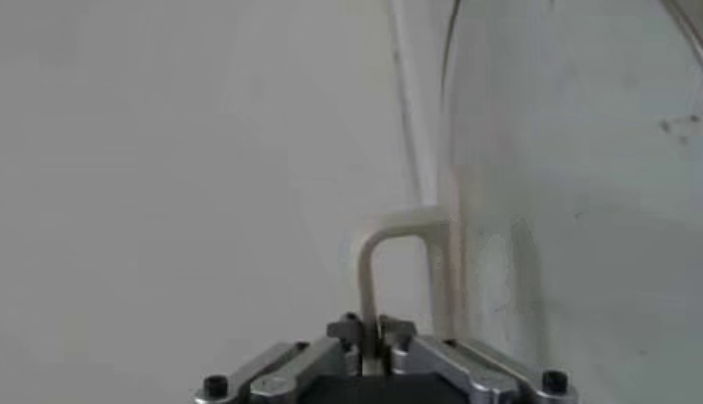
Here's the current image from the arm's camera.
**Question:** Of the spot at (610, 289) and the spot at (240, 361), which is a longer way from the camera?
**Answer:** The spot at (240, 361).

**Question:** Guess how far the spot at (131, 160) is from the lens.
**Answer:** 571 mm.

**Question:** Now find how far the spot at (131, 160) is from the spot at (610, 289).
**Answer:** 530 mm.

